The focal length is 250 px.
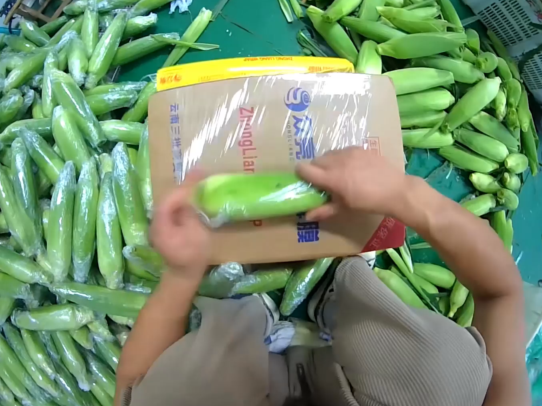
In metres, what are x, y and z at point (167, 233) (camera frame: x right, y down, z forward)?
(-0.113, 0.034, 0.254)

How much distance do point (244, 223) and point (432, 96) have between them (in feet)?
1.719

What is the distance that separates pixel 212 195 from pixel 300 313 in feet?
1.481

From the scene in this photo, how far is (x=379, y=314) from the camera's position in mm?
268

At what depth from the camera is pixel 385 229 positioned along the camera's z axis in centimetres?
38.2

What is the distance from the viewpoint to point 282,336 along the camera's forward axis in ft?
1.717

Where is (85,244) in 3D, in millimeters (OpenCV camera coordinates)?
(-354, 83, 369)

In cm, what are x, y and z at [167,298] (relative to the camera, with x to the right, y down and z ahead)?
(-13.9, 13.1, 29.5)

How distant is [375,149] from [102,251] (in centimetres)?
51.7

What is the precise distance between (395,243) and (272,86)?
0.331 metres

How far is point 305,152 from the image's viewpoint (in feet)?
1.212

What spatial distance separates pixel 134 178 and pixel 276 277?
0.357m

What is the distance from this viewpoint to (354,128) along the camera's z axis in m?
0.361

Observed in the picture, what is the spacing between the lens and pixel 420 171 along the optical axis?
1.849ft

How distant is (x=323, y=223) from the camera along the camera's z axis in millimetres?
380

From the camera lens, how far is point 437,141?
515 millimetres

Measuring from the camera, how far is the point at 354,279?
0.359 metres
